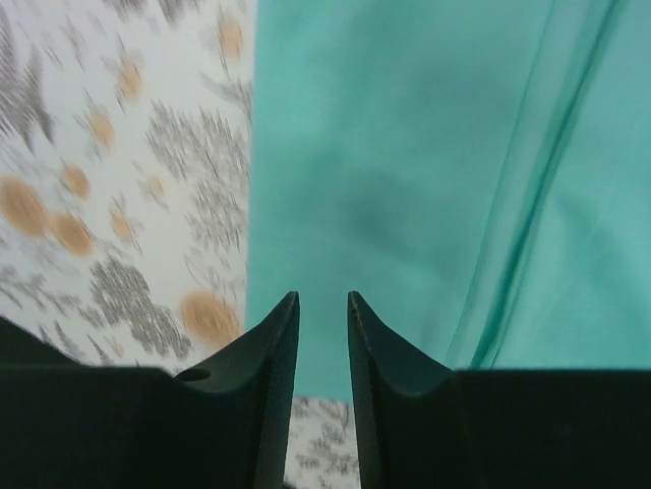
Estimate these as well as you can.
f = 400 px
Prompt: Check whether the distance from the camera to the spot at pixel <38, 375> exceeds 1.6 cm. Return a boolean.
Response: True

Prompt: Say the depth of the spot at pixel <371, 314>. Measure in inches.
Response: Around 4.7 in

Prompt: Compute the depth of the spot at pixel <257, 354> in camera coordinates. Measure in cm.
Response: Around 8.8 cm

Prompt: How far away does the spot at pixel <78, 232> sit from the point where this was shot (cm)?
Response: Around 25.6 cm

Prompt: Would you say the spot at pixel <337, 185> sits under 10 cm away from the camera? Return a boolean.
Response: False

